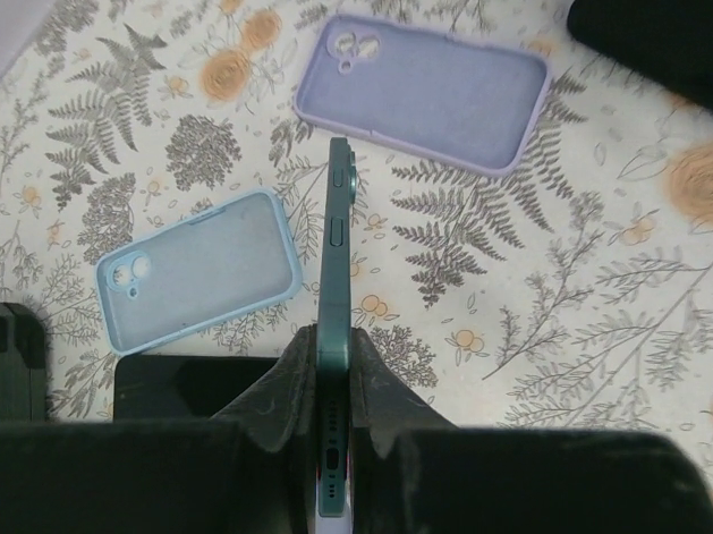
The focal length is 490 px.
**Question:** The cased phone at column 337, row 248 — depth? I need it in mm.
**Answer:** 130mm

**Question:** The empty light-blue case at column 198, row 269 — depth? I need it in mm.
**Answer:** 337mm

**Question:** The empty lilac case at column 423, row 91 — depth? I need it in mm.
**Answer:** 305mm

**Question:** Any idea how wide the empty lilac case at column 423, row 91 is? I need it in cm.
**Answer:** 8.0cm

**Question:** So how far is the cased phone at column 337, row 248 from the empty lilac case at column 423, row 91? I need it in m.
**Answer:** 0.213m

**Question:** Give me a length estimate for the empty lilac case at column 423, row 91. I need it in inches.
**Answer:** 6.0in

